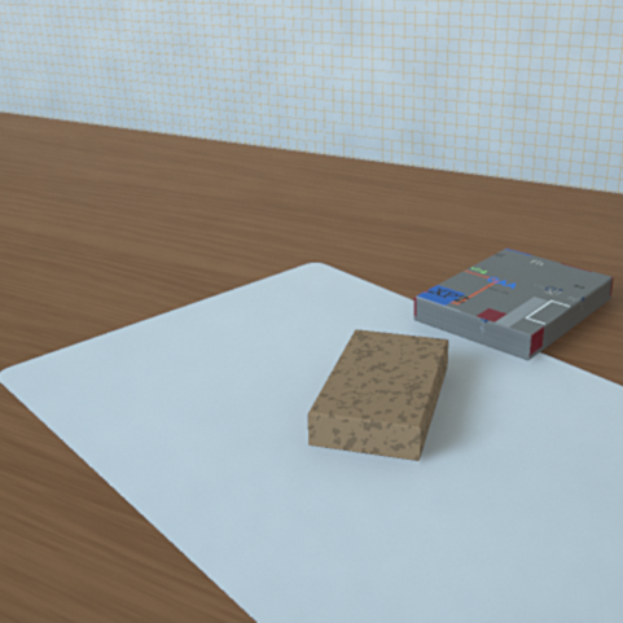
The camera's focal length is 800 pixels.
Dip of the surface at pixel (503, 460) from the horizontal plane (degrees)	0
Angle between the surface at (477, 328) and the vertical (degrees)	0
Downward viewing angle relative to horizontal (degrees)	26
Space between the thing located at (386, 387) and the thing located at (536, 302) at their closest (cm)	3.2
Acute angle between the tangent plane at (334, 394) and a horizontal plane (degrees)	0
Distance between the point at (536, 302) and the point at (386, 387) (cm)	12.4
